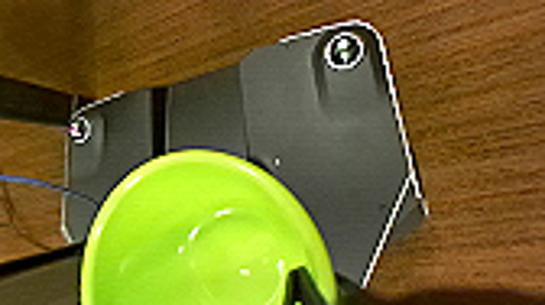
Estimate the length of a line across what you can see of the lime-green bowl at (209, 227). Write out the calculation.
Physical span ~ 10.3 cm
Edge pixels: (92, 227), (316, 227)
Span in pixels = 316 - 92 = 224 px
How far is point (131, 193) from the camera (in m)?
0.138
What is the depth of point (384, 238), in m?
0.373
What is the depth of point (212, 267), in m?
0.161
